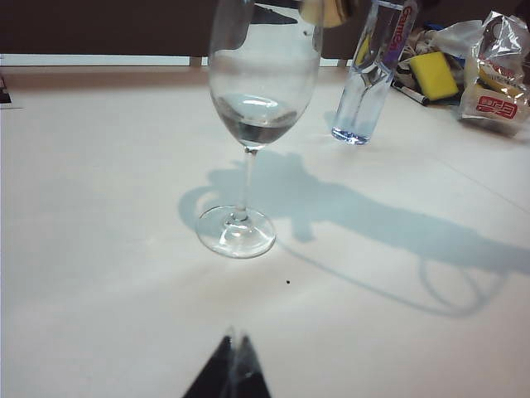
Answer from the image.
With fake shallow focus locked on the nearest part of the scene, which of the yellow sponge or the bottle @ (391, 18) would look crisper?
the bottle

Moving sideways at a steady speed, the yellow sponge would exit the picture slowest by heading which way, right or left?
left

